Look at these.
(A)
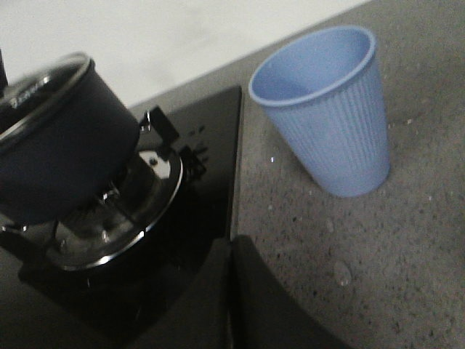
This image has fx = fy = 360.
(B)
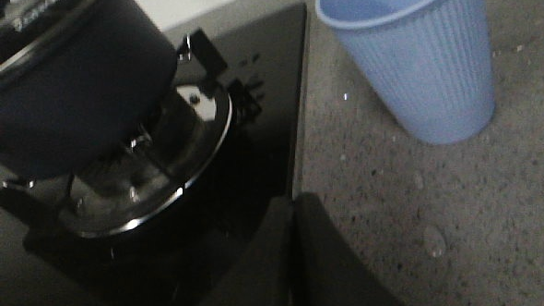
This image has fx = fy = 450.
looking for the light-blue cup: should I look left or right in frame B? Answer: Right.
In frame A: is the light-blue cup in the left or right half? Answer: Right.
